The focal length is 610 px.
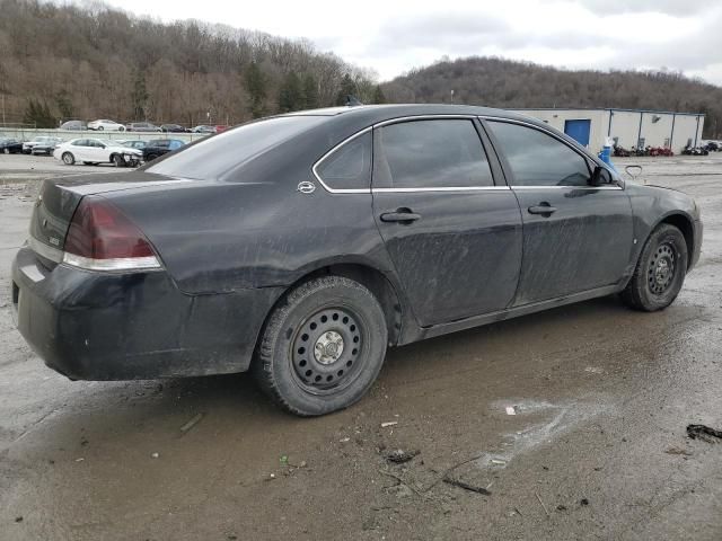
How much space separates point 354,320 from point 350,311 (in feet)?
0.24

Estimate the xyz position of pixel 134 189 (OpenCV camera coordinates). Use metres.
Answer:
(-1.06, -0.38, 2.86)

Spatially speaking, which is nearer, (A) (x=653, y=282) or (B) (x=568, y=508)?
(B) (x=568, y=508)

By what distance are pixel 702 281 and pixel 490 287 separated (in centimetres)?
368

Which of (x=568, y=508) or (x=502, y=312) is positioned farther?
(x=502, y=312)

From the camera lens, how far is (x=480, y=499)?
8.39 ft

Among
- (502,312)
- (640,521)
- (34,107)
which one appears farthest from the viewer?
(34,107)

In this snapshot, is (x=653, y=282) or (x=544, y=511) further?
(x=653, y=282)

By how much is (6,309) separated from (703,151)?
79.1 metres

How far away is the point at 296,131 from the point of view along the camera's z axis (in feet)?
11.0

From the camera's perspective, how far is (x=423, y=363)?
409cm

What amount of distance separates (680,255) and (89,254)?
4642mm

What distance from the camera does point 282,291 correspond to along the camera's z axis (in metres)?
2.99

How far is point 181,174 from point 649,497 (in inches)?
110

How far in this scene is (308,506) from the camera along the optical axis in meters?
2.53

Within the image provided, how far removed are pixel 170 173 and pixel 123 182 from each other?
415 millimetres

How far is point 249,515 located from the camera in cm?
247

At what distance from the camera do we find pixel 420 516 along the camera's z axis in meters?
2.45

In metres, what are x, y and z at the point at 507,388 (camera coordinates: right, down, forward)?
(0.88, 0.71, 3.68)

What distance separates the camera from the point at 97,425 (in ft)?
10.6

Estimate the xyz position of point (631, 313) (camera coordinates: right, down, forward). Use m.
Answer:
(2.28, 0.37, 5.14)

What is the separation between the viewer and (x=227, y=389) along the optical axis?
12.0 feet

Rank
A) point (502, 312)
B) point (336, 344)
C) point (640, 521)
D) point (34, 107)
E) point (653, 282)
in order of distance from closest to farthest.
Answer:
1. point (640, 521)
2. point (336, 344)
3. point (502, 312)
4. point (653, 282)
5. point (34, 107)
